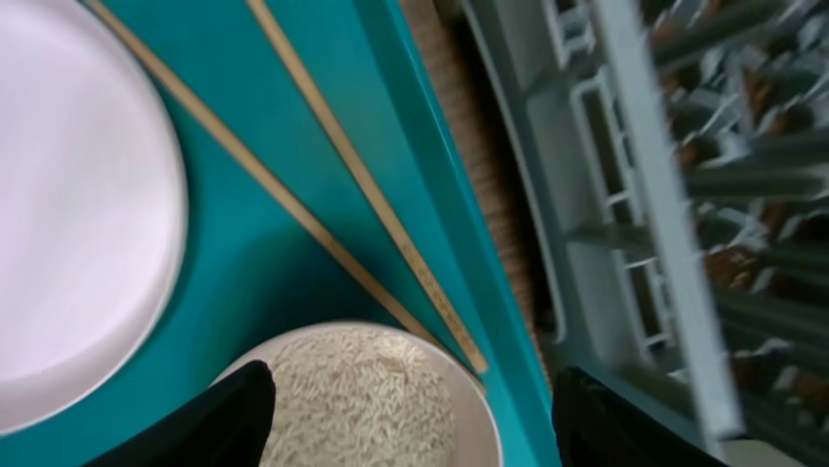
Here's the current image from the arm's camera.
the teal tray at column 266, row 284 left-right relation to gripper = Left
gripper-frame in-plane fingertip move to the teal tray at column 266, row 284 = 6.8 centimeters to the left, then 3.2 centimeters down
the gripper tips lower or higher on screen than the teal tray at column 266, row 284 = Lower
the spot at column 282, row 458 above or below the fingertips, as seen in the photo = Below
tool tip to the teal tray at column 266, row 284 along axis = 9.1 centimeters
